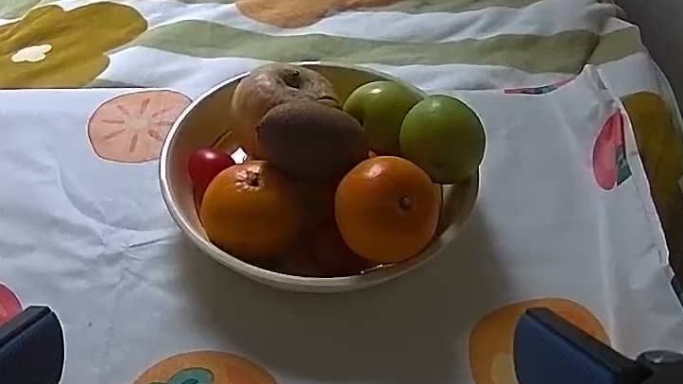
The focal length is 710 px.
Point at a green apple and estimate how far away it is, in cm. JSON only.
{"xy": [443, 134], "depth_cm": 41.4}
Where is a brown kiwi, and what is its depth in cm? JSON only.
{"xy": [307, 139], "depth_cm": 39.8}
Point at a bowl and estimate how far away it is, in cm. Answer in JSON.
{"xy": [202, 126], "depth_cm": 48.4}
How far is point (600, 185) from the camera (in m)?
0.46
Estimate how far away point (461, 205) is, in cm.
41.4
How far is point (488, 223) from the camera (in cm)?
44.9
